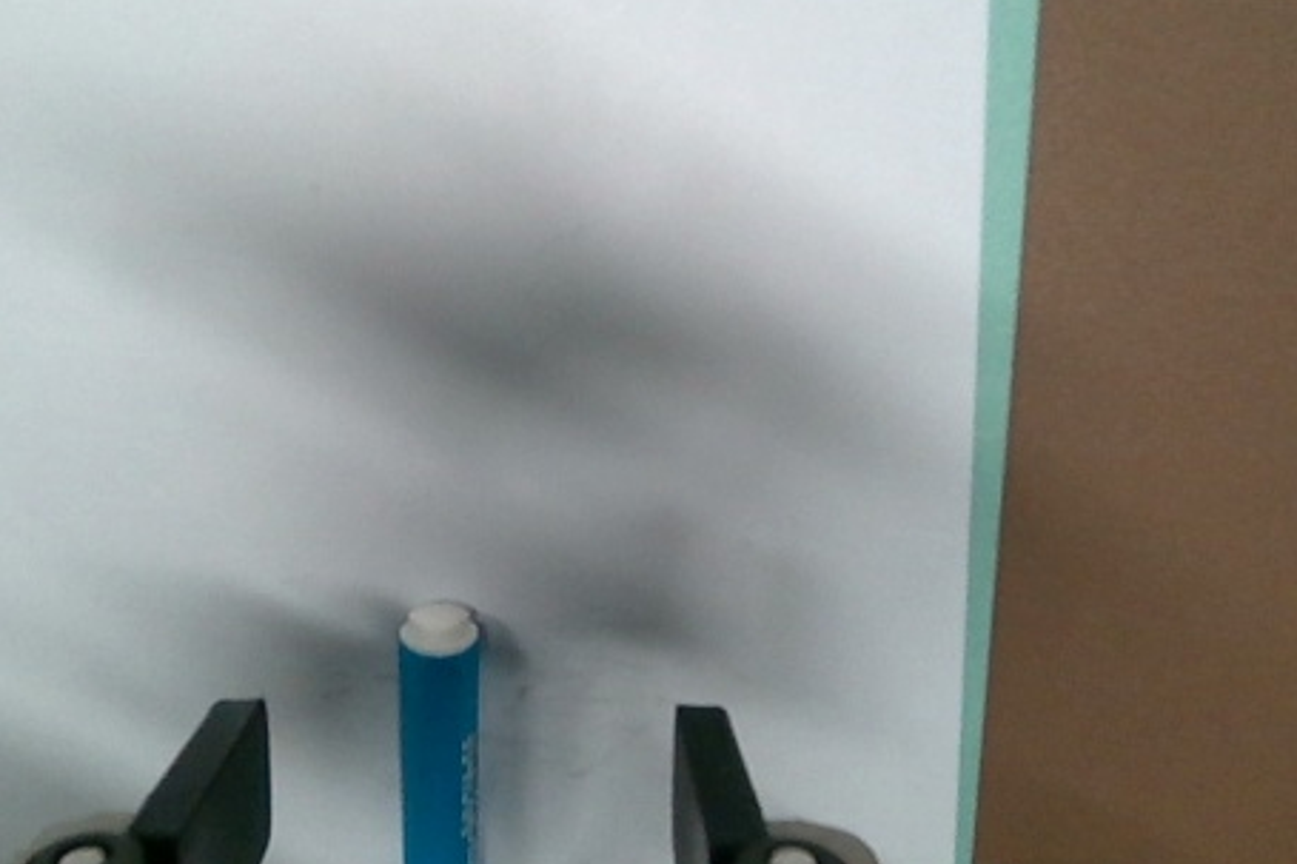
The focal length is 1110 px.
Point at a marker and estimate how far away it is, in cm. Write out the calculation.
Pixel: (437, 816)
Endpoints: (403, 821), (480, 821)
Size in the image = 480 - 403 = 77 px
Actual size ≈ 1.5 cm
Depth = focal length × actual size / size in the image = 1110 × 1.5 / 77 = 21.6 cm
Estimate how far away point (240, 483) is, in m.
0.220
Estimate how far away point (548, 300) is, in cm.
21.1
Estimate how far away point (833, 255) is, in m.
0.207
